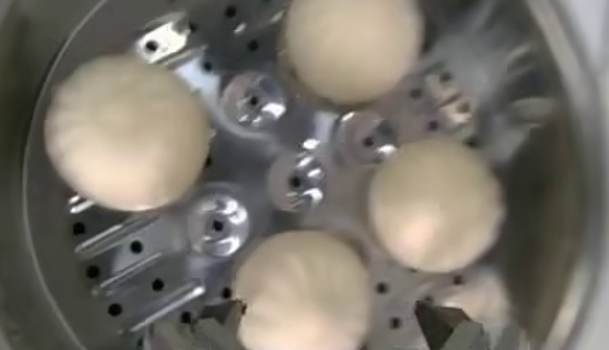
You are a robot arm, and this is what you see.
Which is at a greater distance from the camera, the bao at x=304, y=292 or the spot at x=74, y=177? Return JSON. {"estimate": "bao at x=304, y=292"}
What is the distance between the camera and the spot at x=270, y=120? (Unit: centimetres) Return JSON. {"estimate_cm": 26.7}
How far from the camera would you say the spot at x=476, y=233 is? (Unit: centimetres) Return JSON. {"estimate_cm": 23.9}
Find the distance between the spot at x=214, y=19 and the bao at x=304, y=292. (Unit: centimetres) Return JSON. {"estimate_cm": 16.1}
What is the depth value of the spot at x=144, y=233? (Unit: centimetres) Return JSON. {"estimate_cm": 24.7}
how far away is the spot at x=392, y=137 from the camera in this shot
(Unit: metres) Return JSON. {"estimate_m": 0.279}
